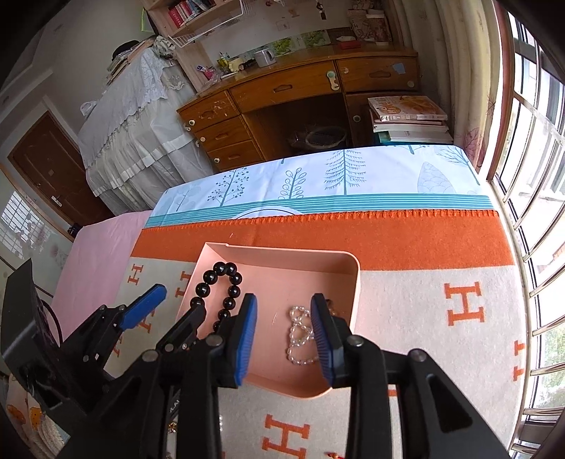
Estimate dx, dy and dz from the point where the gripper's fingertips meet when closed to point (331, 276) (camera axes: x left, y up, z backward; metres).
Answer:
(-0.050, 0.001, -0.092)

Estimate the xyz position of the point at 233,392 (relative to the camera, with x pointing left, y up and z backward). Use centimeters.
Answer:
(5.3, -16.1, -18.8)

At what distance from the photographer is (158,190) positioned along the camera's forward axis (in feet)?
4.499

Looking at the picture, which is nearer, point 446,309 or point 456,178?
point 446,309

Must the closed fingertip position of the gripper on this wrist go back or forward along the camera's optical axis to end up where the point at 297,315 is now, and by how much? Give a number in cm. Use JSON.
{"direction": "forward", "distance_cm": 8.2}

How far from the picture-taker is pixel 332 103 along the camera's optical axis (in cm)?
95.7

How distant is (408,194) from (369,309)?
0.159 metres

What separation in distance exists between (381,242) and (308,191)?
13.3 cm

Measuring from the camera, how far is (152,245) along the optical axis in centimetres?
38.3

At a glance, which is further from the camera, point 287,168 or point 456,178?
point 287,168

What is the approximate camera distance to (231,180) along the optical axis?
398 millimetres

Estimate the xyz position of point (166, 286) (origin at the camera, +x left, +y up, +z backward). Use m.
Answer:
(0.187, -0.069, -0.308)

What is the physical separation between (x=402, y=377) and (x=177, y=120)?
1417mm

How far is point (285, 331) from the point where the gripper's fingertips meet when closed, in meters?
0.095

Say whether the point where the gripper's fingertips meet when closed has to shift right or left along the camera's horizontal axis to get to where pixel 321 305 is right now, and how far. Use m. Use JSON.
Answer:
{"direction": "right", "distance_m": 0.018}

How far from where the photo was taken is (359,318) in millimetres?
191

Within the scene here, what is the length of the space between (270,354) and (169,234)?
30.2cm

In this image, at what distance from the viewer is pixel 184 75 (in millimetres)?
940

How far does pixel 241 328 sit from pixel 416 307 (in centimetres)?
17.2

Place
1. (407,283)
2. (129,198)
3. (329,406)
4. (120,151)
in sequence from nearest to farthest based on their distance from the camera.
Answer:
(329,406)
(407,283)
(120,151)
(129,198)

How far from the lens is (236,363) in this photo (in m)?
0.068

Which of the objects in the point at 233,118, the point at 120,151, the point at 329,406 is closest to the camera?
the point at 329,406

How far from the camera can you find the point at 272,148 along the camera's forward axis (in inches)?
46.46

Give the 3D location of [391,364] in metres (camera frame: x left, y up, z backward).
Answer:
(-0.041, -0.046, -0.065)

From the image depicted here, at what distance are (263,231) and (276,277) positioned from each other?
7.5 cm

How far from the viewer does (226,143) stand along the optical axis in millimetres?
1089
